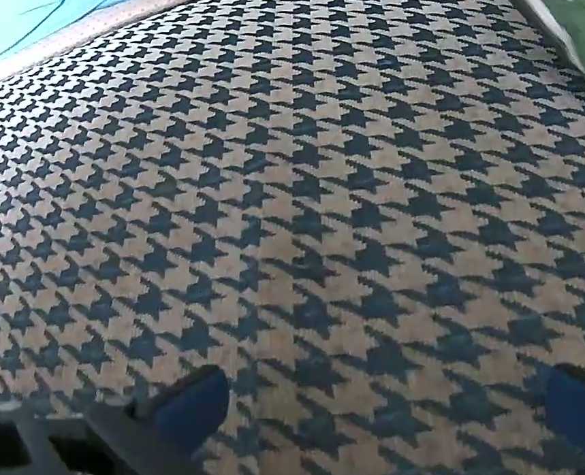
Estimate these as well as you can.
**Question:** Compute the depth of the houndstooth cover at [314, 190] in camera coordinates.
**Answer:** 22.4cm

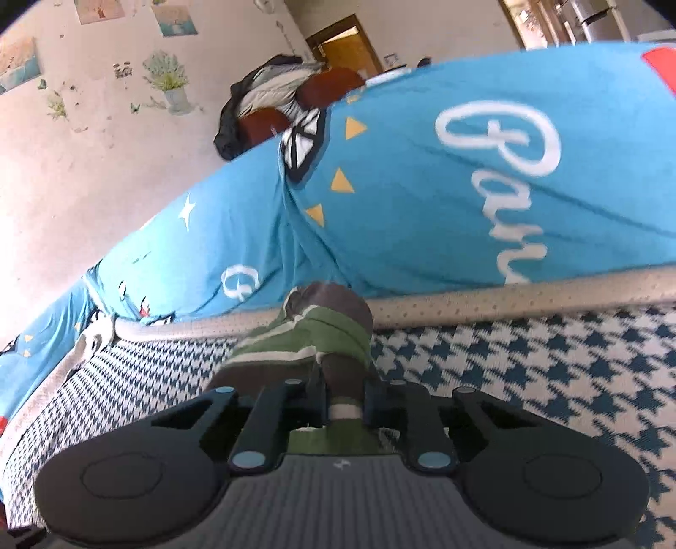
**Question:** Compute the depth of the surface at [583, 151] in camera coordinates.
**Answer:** 14.4cm

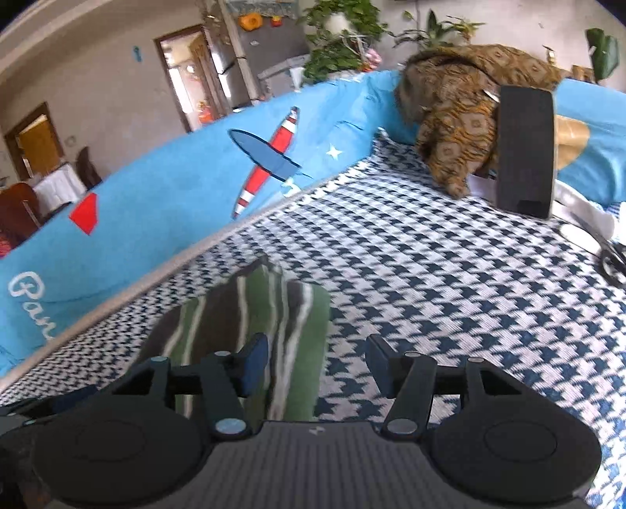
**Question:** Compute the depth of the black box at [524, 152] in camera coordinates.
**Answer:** 25.3cm

